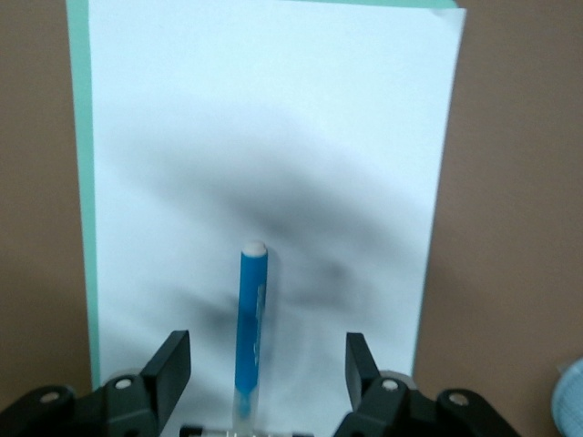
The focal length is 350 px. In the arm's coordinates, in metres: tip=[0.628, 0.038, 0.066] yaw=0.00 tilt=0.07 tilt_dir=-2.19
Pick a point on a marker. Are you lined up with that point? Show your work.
Marker: at (250, 328)
Where the gripper would land: (279, 296)
Error right in the picture ≈ -0.018 m
Error up in the picture ≈ -0.017 m
Picture right, in the arm's axes = (cos(yaw), sin(yaw)) = (cos(0.00), sin(0.00)) = (1.000, 0.000)
Picture up, in the arm's axes = (-sin(yaw), cos(yaw)) = (0.000, 1.000)
Move = error right · picture right + error up · picture up = -0.018 · (1.000, 0.000) + (-0.017) · (0.000, 1.000) = (-0.018, -0.017) m
Goal = tip + move = (0.628, 0.038) + (-0.018, -0.017) = (0.610, 0.021) m
Distance to move = √((-0.018)² + (-0.017)²) = 0.025 m
Lined up (within 0.02 m)? 0.025 ≥ 0.02, so no
